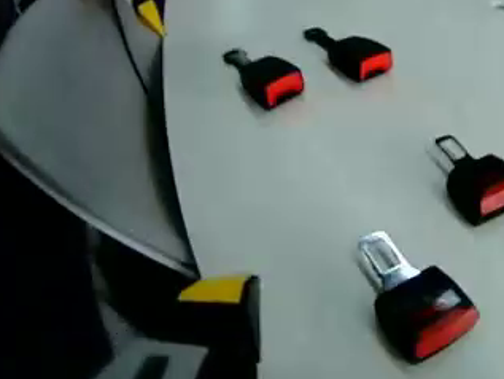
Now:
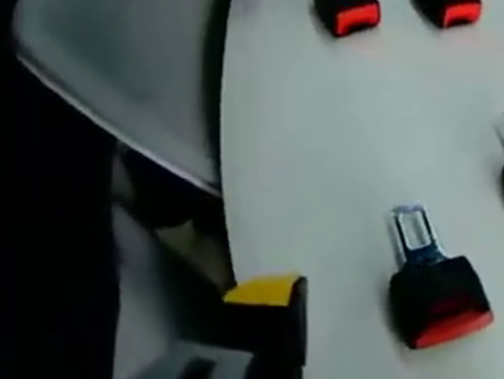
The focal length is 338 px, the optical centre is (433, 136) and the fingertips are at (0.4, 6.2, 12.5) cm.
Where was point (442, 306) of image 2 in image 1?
[429, 315]
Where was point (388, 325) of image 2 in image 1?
[384, 345]
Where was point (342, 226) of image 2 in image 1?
[315, 268]
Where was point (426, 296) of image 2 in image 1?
[411, 310]
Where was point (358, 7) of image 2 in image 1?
[282, 77]
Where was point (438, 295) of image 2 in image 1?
[421, 306]
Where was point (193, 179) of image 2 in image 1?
[168, 261]
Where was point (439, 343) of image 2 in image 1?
[436, 351]
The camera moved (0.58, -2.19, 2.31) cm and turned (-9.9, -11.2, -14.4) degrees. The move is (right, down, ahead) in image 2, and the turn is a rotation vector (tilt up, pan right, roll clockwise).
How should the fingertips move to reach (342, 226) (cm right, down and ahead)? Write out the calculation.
In image 1: (315, 268)
Lens distortion: too large to triangulate
Estimated depth ≈ 20.3 cm
Right of the camera ≈ -5.8 cm
Down from the camera ≈ 5.7 cm
From the fingertips = (right, down, depth) - fingertips = (-5.8, 5.7, 20.3) - (0.4, 6.2, 12.5) = (-6.2, -0.5, 7.8) cm
Between the fingers? no
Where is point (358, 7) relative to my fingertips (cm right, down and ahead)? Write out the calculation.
In image 1: (282, 77)
Lens distortion: too large to triangulate
Estimated depth ≈ 28.3 cm
Right of the camera ≈ -6.8 cm
Down from the camera ≈ -11.6 cm
From the fingertips = (right, down, depth) - fingertips = (-6.8, -11.6, 28.3) - (0.4, 6.2, 12.5) = (-7.2, -17.8, 15.8) cm
Between the fingers? no
